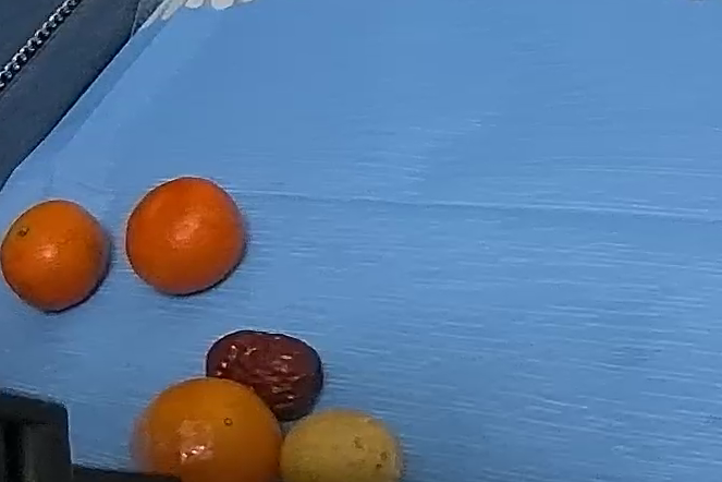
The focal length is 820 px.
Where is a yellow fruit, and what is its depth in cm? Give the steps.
Pixel: (337, 454)
Endpoints: (282, 448), (401, 466)
Span in the image = sqrt((401 - 282)^2 + (466 - 448)^2) = 120 px
Real span: about 2.8 cm
Depth = focal length * real span / span in the image = 820 * 2.8 / 120 = 19.1 cm
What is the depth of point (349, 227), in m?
0.26
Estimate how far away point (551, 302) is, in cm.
22.1
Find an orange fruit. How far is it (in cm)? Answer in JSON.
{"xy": [186, 228], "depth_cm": 24.0}
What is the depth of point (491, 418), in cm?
20.6
